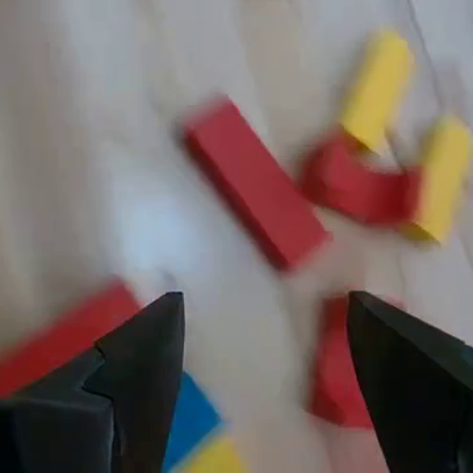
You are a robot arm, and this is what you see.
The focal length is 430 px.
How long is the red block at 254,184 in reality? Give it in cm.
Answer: 8.6
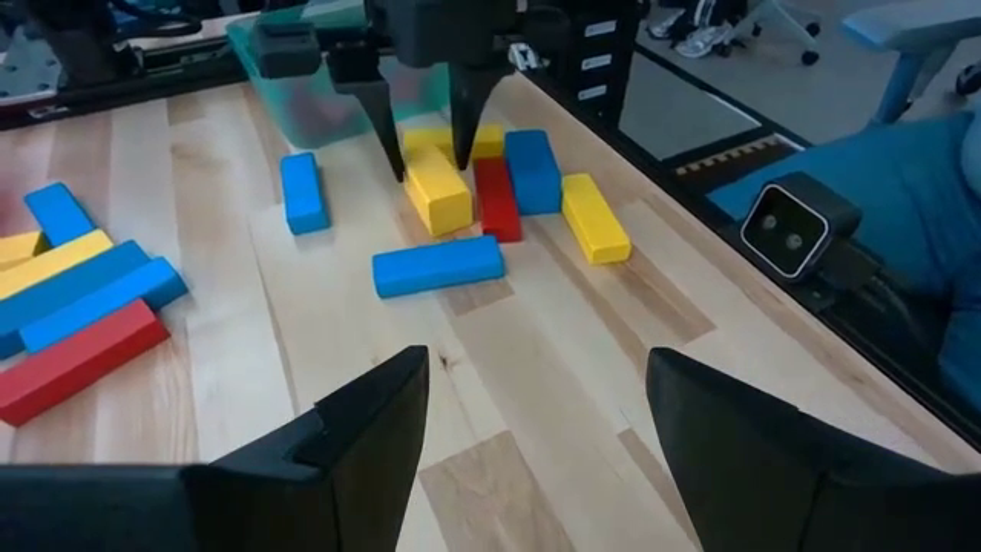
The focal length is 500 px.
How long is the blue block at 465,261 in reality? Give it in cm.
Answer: 7.5
